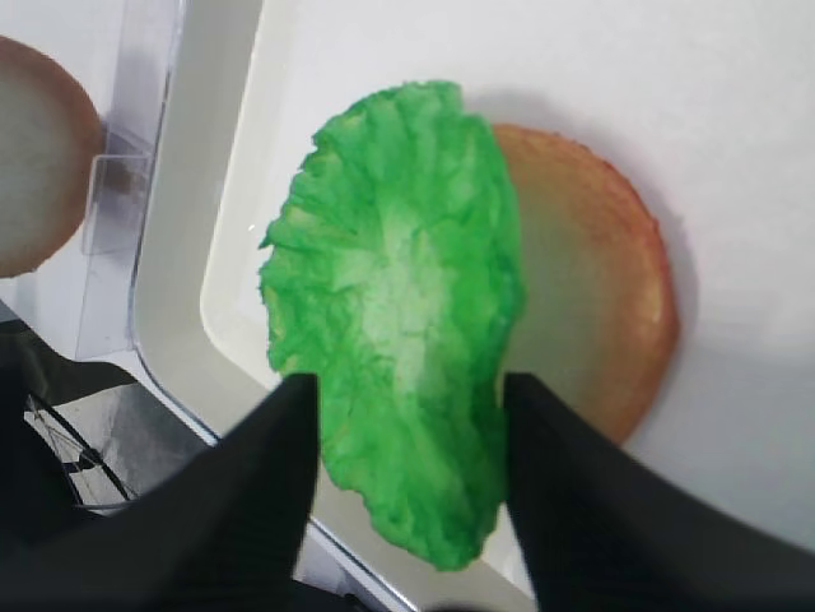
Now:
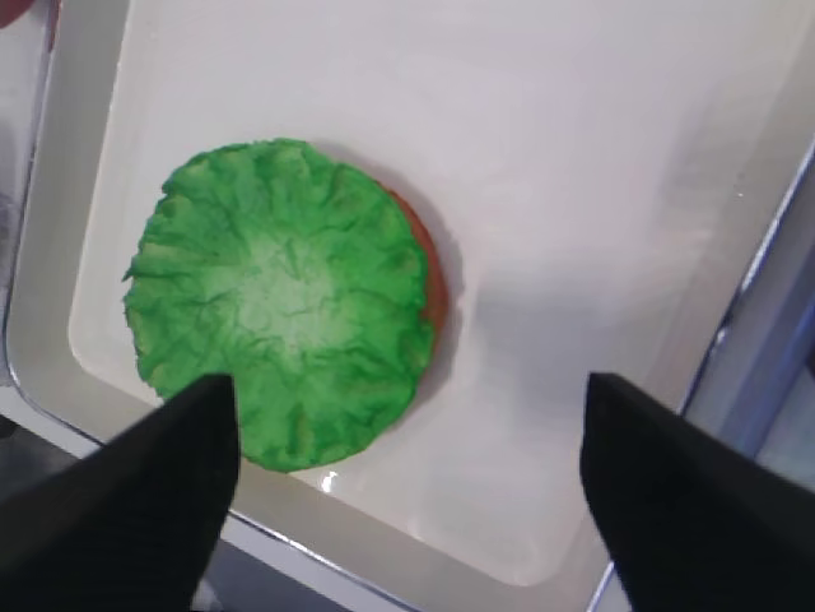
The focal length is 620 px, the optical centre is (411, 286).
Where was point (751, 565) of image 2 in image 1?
on the gripper
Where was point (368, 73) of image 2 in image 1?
out of view
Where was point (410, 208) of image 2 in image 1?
[631, 189]
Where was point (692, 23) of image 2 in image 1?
out of view
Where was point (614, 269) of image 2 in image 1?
out of view
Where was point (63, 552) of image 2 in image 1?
on the gripper
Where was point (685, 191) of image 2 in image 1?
out of view
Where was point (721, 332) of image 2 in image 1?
out of view
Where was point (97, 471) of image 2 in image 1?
on the gripper
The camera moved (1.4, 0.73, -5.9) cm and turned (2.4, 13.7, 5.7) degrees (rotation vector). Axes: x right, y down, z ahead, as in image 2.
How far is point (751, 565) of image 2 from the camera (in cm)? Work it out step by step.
Same point in image 1: it moves with the camera, so can't triangulate
Estimated depth ≈ 6.7 cm
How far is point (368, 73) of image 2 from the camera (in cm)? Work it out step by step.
Same point in image 1: out of view, so can't triangulate
Estimated depth ≈ 22.0 cm
